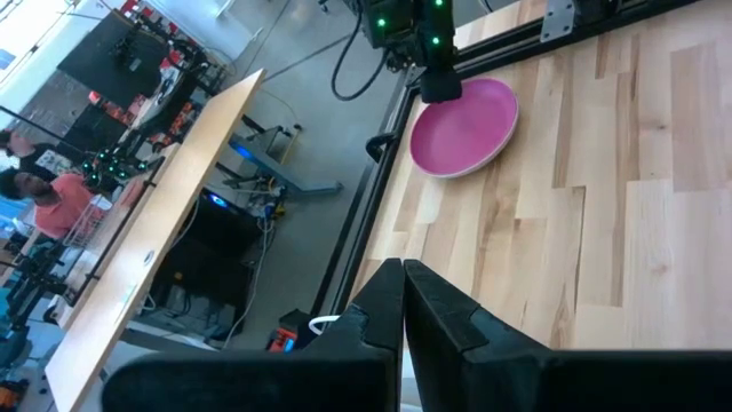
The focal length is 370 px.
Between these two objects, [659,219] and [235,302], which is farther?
[235,302]

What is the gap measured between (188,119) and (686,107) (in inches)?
116.08

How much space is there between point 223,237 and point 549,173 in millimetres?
2401

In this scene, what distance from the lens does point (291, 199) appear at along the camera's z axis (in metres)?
2.746

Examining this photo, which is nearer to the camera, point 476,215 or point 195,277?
point 476,215

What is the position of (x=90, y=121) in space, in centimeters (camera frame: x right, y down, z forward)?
(-206.4, -64.8, 271.6)

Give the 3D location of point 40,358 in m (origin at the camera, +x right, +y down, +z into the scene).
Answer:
(-3.533, 1.606, 3.944)

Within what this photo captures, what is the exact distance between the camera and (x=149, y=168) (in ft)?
7.938

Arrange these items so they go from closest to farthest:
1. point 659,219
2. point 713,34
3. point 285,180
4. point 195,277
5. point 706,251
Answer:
point 706,251 → point 659,219 → point 713,34 → point 195,277 → point 285,180

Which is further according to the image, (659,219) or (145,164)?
(145,164)

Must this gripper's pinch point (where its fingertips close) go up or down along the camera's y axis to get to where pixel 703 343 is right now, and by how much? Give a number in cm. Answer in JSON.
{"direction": "down", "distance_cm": 10.2}

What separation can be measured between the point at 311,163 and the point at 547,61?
2333 mm

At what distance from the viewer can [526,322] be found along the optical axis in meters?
0.438

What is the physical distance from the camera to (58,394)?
1.530 metres

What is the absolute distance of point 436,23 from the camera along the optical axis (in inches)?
20.66

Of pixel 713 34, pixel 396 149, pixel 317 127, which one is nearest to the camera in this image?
pixel 713 34

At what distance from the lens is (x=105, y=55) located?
2.386 meters

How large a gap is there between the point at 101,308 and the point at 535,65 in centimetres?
205.4

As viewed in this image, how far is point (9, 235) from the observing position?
318.5 centimetres

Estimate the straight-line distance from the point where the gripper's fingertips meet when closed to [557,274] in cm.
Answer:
40.1

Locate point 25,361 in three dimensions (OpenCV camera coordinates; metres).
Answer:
(-3.745, 1.653, 4.005)

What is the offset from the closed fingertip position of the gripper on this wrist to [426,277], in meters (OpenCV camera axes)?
(0.004, -0.003, -0.020)

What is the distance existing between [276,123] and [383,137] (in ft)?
9.271

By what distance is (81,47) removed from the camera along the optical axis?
2307 mm

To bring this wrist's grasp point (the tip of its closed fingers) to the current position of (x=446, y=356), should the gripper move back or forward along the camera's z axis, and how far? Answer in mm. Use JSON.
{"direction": "back", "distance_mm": 44}

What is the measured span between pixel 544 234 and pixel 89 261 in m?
2.594

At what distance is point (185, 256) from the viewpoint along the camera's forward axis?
222.8 centimetres
